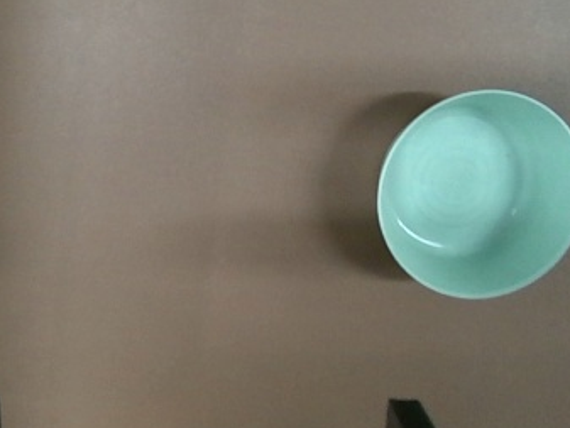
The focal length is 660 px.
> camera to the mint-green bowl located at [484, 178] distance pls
16.1 inches
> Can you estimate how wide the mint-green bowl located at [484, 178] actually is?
4.8 inches
